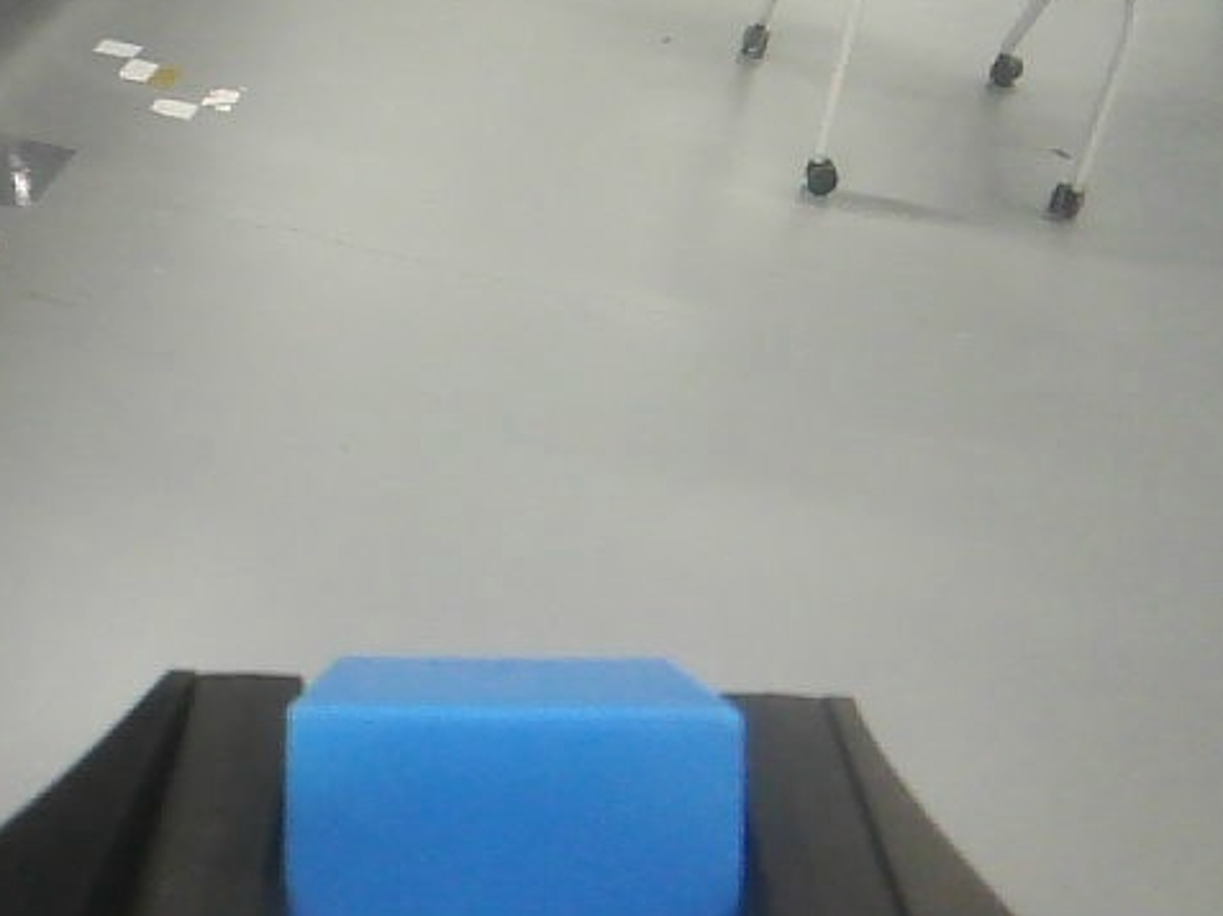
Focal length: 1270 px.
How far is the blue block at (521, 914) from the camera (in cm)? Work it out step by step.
Real span: about 3.6 cm
Opposite edges: (291, 914), (739, 914)
Apparent span = 739 - 291 = 448 px
Depth = focal length * real span / apparent span = 1270 * 3.6 / 448 = 10.2 cm
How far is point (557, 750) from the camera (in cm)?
10.0
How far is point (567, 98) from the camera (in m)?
2.195
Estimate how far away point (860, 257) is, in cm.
194.1
